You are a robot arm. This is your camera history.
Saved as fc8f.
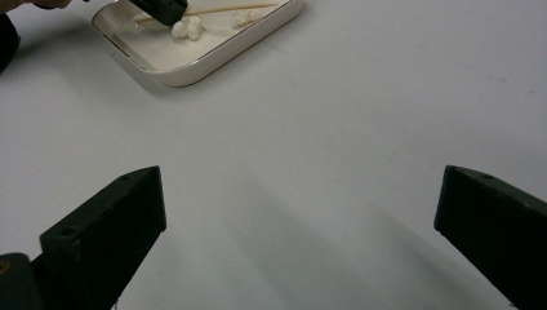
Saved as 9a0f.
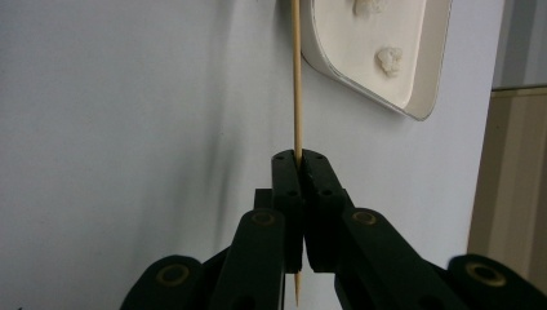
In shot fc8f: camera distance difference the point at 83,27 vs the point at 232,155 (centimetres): 13
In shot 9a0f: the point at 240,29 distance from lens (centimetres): 12
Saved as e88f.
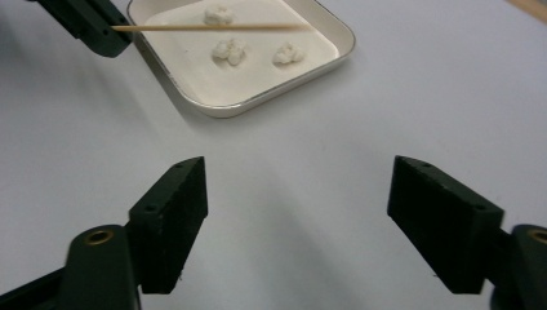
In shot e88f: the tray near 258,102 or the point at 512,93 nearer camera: tray near 258,102
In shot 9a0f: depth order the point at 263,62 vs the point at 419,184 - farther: point at 419,184
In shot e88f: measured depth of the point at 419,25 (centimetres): 28
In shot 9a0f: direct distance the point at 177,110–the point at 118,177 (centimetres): 3
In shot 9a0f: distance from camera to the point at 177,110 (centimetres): 11
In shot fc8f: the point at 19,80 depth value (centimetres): 24
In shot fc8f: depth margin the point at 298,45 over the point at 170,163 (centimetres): 5
